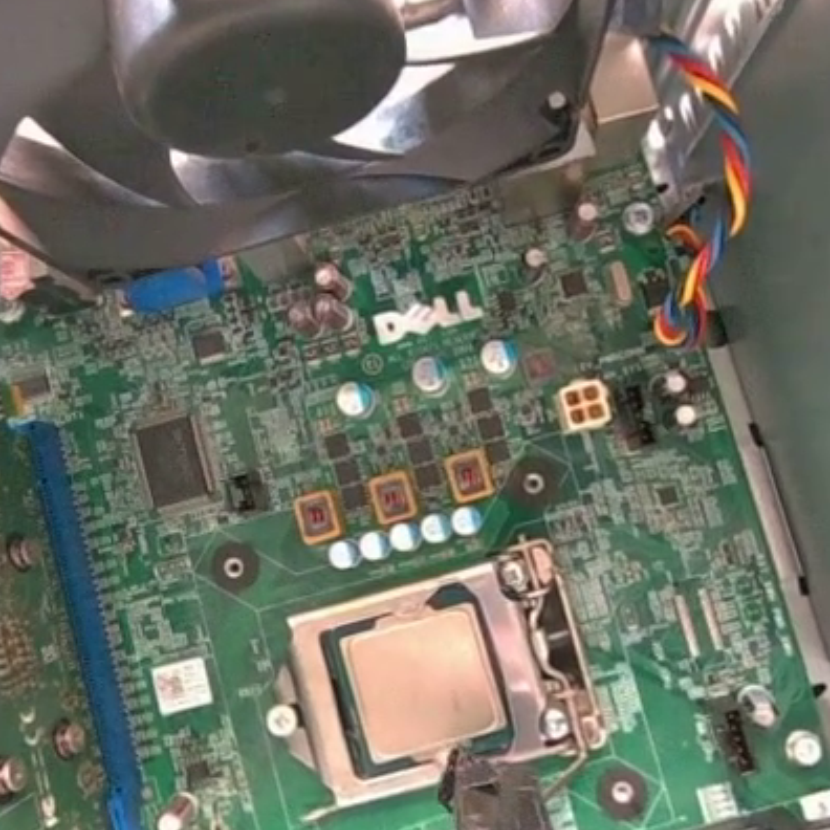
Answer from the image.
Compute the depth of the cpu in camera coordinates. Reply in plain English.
The range from the camera to the cpu is 0.194 m.
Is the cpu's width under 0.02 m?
nope
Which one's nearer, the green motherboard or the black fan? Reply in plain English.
In the comparison between the green motherboard and the black fan, the closer to the camera is the black fan.
